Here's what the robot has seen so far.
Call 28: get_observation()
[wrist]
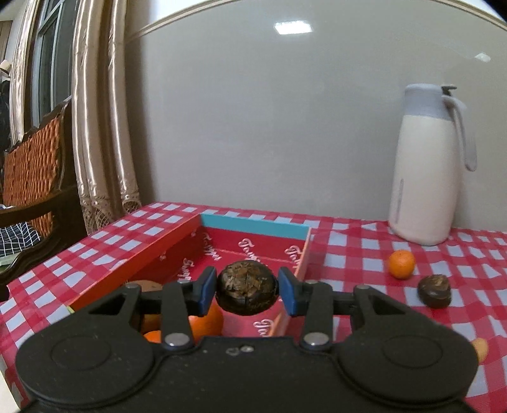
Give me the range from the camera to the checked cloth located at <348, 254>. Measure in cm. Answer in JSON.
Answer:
{"answer_cm": 32.3}
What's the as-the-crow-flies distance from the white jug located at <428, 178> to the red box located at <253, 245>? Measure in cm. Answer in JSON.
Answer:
{"answer_cm": 29.1}
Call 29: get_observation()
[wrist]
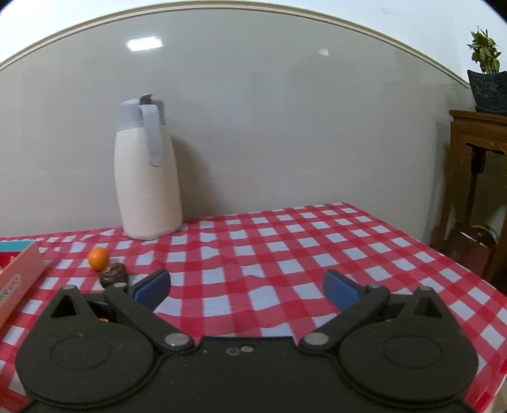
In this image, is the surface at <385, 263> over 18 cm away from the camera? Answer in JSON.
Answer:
{"answer": true}
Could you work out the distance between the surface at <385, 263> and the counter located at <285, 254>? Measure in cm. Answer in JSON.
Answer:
{"answer_cm": 15.9}
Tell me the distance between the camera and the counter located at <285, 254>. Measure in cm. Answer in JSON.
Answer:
{"answer_cm": 36.3}
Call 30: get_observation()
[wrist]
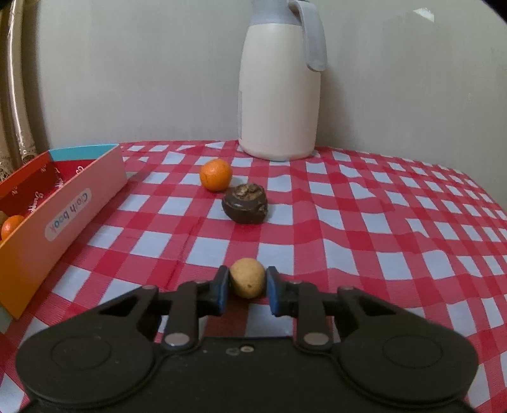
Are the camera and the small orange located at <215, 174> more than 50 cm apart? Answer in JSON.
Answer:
{"answer": false}
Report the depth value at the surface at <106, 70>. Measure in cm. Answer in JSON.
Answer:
{"answer_cm": 40.1}
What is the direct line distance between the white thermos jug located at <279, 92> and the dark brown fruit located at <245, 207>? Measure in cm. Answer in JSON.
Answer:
{"answer_cm": 18.4}
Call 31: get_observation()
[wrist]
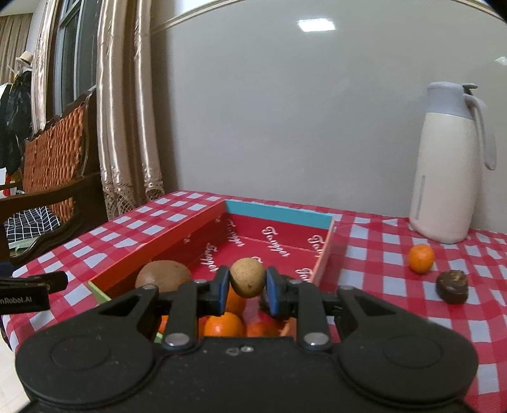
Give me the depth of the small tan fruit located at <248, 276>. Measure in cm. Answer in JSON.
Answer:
{"answer_cm": 12.2}
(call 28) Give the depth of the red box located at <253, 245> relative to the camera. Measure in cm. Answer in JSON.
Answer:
{"answer_cm": 33.1}
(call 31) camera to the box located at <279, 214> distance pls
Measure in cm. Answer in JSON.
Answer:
{"answer_cm": 32.7}
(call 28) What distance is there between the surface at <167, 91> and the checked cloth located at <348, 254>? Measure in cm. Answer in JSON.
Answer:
{"answer_cm": 59.1}
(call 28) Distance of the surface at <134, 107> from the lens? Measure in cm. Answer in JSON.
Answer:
{"answer_cm": 61.4}
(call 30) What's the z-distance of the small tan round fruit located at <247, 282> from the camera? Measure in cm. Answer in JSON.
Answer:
{"answer_cm": 12.8}
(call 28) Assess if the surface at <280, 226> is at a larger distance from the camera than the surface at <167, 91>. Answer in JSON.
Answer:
{"answer": false}
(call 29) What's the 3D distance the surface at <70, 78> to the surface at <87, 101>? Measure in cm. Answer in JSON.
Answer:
{"answer_cm": 9.9}
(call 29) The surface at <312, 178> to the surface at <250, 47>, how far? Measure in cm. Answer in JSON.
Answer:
{"answer_cm": 37.5}
